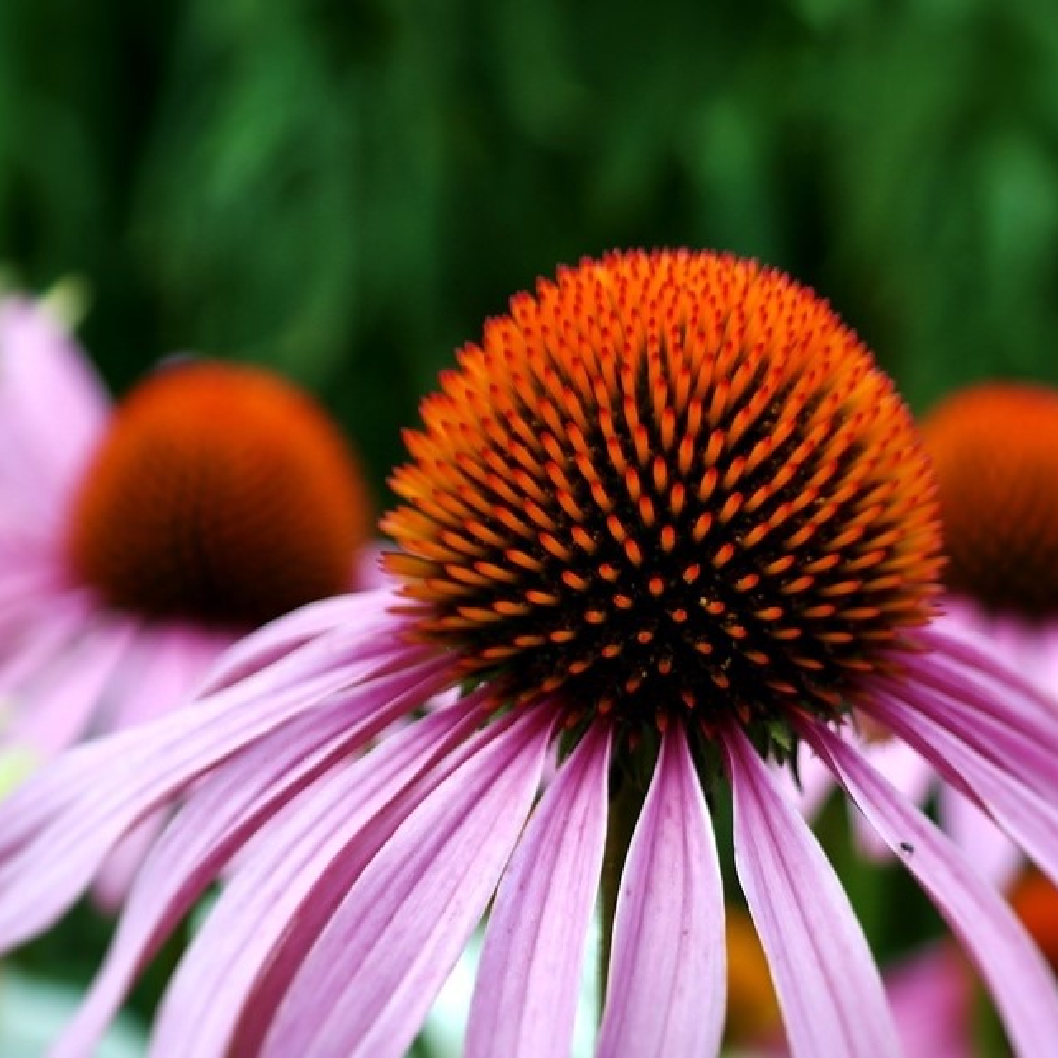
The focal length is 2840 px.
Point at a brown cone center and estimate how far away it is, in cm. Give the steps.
Position in the image: (218, 500)
Edges: (73, 514), (363, 487)
Size in the image = √((363 - 73)² + (514 - 487)²) = 291 px
Real size ≈ 3.0 cm
Depth = focal length · real size / size in the image = 2840 · 3.0 / 291 = 29.3 cm
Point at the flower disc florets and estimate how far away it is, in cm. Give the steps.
Position in the image: (665, 499)
Edges: (393, 479), (933, 514)
Size in the image = √((933 - 393)² + (514 - 479)²) = 541 px
Real size ≈ 3.7 cm
Depth = focal length · real size / size in the image = 2840 · 3.7 / 541 = 19.4 cm
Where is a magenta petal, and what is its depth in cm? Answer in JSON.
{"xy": [132, 788], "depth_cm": 18.0}
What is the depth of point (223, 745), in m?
0.182
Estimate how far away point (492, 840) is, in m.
0.171
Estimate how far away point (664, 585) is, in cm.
18.7
